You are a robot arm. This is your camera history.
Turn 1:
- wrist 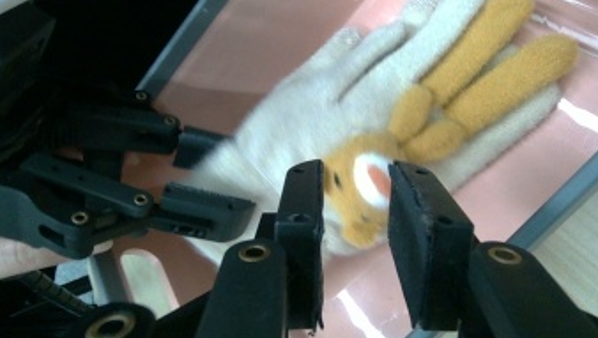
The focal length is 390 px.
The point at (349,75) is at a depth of 20.0 centimetres.
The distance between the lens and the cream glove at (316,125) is 18.6 centimetres.
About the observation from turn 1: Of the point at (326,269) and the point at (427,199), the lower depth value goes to the point at (427,199).
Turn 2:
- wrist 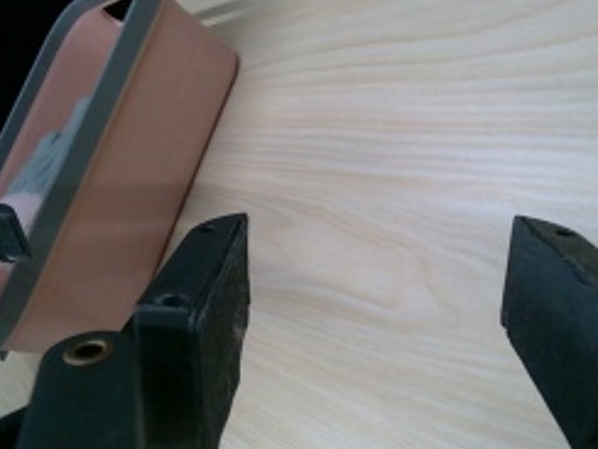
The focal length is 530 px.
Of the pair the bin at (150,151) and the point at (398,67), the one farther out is the bin at (150,151).
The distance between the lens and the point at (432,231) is 22.5 centimetres.
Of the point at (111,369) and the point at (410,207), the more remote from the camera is the point at (410,207).
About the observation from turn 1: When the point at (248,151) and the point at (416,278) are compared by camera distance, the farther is the point at (248,151).
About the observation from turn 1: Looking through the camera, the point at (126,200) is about 15.3 centimetres away.
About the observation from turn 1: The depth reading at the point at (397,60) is 19.3 centimetres.
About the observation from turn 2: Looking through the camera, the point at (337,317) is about 24.7 centimetres away.
